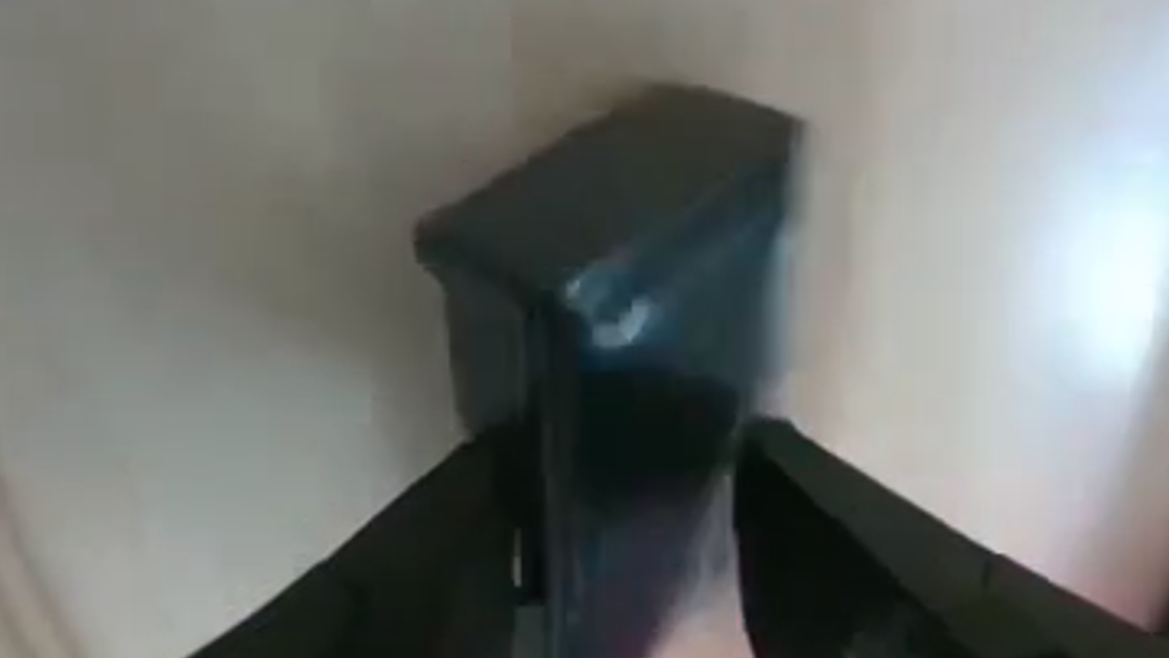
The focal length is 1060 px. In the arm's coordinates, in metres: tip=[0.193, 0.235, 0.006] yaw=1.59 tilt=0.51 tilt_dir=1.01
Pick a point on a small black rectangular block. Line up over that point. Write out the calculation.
Small black rectangular block: pixel (620, 399)
Where the gripper would land: (632, 475)
Error right in the image ≈ -0.007 m
Error up in the image ≈ 0.019 m
Image right, in the arm's axes = (cos(yaw), sin(yaw)) = (cos(1.59), sin(1.59)) = (-0.019, 1.000)
Image up, in the arm's axes = (-sin(yaw), cos(yaw)) = (-1.000, -0.019)
Move = error right × image right + error up × image up = -0.007 × (-0.019, 1.000) + 0.019 × (-1.000, -0.019) = (-0.019, -0.007) m
New position = tip + move = (0.193, 0.235) + (-0.019, -0.007) = (0.174, 0.228) m
Distance to move = √((-0.019)² + (-0.007)²) = 0.02025 m
Lined up to begin with (within 0.02 m)? 0.02025 ≥ 0.02, so no
